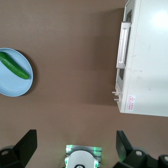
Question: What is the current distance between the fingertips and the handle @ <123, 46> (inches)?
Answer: 12.3

